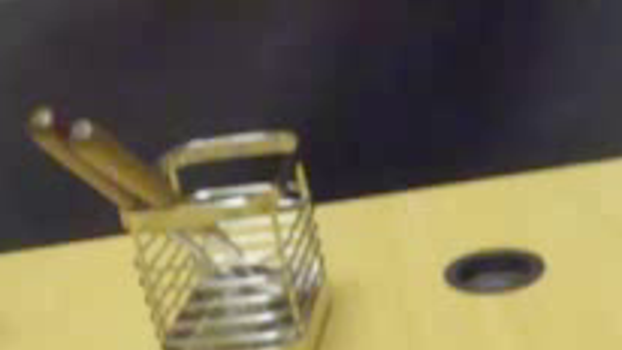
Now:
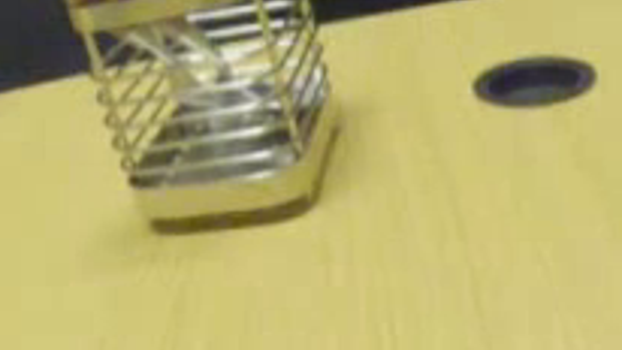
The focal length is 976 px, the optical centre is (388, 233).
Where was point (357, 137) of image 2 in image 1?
[346, 315]
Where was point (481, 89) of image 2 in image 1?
[450, 276]
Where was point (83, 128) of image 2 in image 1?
[118, 293]
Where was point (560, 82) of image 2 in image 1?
[515, 273]
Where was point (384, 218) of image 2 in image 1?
out of view
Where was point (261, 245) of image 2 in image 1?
out of view
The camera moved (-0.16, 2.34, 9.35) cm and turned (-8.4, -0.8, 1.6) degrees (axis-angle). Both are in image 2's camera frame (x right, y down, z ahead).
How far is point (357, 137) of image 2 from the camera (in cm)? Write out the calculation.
Match in image 1: (346, 315)
Lens distortion: too large to triangulate
Estimated depth ≈ 43.4 cm
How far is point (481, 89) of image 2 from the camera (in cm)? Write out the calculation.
Match in image 1: (450, 276)
Lens distortion: too large to triangulate
Estimated depth ≈ 45.7 cm
